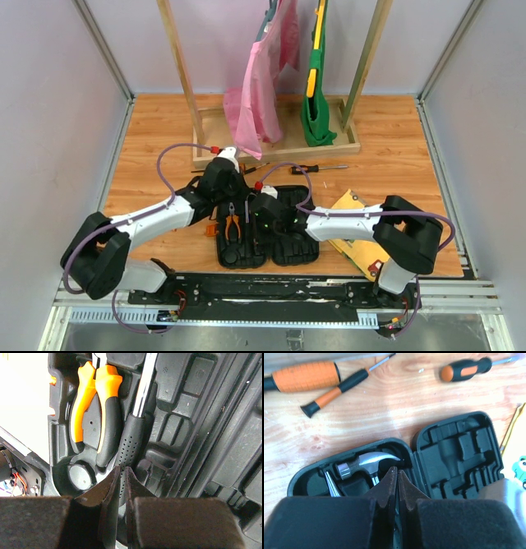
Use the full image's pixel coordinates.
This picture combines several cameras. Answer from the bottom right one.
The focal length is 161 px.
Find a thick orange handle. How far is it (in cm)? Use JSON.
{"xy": [304, 376], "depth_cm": 16.4}
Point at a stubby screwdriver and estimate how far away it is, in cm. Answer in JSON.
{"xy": [466, 369], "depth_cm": 23.8}
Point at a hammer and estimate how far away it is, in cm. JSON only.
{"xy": [371, 461], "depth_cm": 18.4}
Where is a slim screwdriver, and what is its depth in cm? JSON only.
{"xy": [335, 391], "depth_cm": 18.8}
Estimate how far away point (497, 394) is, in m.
0.306
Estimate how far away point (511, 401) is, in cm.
32.1
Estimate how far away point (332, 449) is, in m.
0.198
